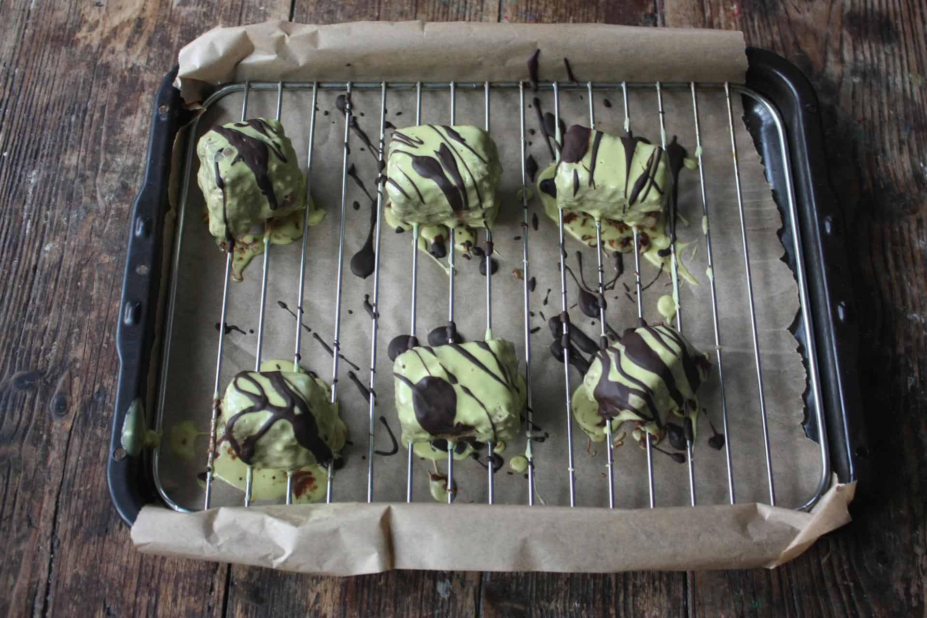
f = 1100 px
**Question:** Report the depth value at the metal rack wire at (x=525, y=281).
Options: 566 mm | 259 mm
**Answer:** 566 mm

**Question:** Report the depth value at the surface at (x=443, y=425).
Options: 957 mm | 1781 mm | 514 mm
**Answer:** 514 mm

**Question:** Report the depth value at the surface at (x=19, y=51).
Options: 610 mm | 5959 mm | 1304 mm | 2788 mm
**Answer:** 610 mm

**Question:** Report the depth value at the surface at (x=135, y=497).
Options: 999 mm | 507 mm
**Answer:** 507 mm

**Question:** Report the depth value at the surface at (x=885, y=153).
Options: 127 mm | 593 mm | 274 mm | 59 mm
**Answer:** 593 mm

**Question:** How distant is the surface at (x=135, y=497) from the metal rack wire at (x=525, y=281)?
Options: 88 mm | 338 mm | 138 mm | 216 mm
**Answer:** 216 mm

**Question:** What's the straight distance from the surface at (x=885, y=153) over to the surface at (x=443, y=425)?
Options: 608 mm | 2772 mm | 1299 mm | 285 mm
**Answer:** 285 mm

